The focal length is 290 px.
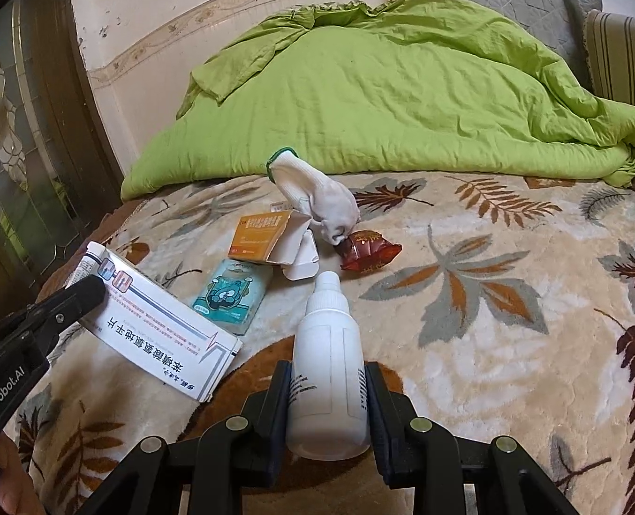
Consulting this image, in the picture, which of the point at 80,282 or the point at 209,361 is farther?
the point at 209,361

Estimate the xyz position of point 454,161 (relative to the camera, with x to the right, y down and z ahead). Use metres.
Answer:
(0.214, -0.159, 0.403)

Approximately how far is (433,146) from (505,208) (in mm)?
168

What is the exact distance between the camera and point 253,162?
1.625 feet

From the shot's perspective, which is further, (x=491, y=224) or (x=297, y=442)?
(x=491, y=224)

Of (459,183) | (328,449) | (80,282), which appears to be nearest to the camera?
(328,449)

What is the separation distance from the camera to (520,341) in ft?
0.530

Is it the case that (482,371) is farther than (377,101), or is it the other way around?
(377,101)

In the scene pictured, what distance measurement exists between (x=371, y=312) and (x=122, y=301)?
178mm

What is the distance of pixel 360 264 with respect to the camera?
0.788 feet

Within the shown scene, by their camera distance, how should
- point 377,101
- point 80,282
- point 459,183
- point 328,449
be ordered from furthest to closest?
point 377,101
point 459,183
point 80,282
point 328,449

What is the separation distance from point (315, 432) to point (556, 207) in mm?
414

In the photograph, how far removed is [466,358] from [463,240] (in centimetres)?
14.5

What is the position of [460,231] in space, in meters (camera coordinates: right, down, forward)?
(0.152, -0.031, 0.281)

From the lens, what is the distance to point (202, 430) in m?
0.150

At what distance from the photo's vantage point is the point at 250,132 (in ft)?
1.631

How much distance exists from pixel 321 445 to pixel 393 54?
67.8 centimetres

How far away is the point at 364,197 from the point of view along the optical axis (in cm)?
38.7

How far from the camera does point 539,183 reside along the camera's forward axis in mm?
360

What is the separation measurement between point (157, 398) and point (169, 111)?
1.039 meters

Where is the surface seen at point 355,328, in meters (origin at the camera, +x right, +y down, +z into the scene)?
(0.016, 0.030, 0.119)

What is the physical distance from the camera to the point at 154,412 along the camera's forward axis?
0.163 metres

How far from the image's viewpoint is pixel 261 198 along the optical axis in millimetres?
444
